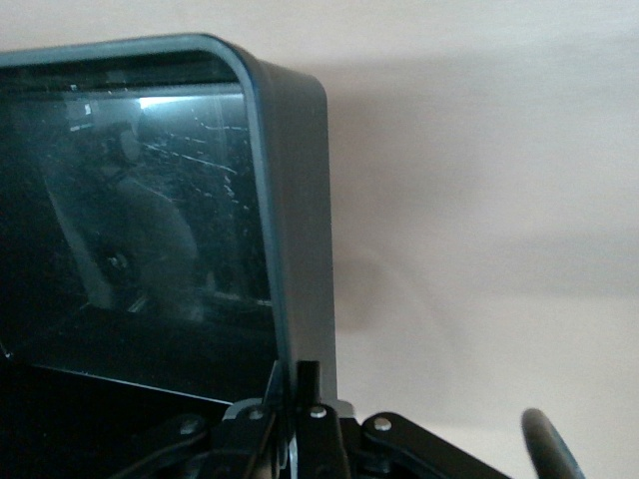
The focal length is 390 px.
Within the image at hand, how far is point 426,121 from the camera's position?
0.211 m

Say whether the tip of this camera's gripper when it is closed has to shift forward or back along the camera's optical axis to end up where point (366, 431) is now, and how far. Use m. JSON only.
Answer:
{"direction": "back", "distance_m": 0.056}

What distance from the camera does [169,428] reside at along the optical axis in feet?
0.356

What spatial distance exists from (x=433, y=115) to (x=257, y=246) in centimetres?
12.3

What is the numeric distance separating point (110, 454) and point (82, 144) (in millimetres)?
190

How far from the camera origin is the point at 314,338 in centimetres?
15.6

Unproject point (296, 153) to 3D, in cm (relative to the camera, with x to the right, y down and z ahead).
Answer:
(-0.8, -2.8, 12.5)

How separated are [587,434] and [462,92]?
0.246m

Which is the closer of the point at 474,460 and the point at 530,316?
the point at 474,460

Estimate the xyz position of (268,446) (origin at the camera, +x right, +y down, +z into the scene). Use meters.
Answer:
(-0.015, 0.056, 0.105)

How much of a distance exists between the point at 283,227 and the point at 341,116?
12.7 cm

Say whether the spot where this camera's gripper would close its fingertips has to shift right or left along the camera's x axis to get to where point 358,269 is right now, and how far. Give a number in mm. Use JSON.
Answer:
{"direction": "right", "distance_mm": 35}

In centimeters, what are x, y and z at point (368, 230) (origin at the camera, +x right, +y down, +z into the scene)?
(2.9, -0.7, 24.3)

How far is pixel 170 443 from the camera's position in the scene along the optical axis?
10.2 centimetres

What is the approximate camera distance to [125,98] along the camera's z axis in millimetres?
203

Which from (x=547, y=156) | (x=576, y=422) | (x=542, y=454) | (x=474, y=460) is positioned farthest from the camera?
(x=576, y=422)

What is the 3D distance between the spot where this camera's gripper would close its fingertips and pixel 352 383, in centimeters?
14.2

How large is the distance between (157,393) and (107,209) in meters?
0.133

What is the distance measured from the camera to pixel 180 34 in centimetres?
9.7

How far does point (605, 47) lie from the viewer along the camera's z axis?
0.591 feet

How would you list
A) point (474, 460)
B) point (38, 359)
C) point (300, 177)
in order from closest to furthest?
point (474, 460) → point (300, 177) → point (38, 359)

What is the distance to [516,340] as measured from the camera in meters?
0.249

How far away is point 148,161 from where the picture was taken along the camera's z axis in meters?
0.222

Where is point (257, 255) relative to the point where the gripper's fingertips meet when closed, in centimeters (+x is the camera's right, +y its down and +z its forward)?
(-2.8, -5.1, 6.5)

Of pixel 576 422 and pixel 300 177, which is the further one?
pixel 576 422

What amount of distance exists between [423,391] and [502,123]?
0.191 metres
